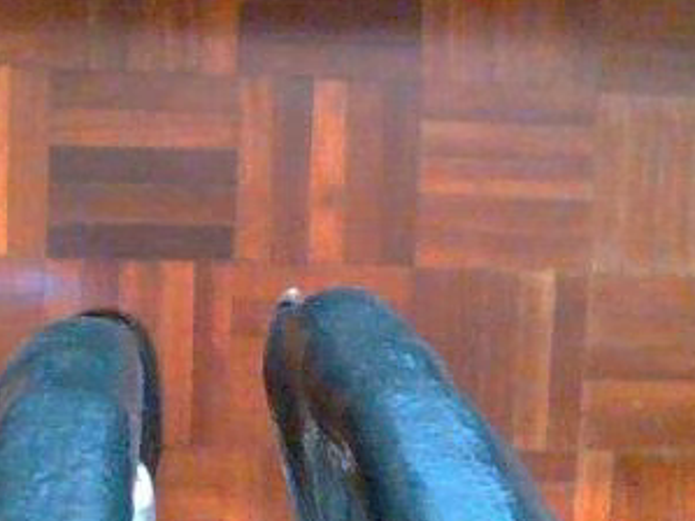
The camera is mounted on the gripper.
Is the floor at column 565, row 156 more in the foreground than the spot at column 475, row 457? Nope
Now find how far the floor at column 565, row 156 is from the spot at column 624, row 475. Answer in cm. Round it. Just about 25 cm.
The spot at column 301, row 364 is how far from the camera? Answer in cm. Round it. About 9 cm from the camera.
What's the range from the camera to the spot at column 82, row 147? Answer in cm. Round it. Around 65 cm.
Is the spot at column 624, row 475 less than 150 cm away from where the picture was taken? Yep
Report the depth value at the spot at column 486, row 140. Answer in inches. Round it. I'd estimate 28 in.
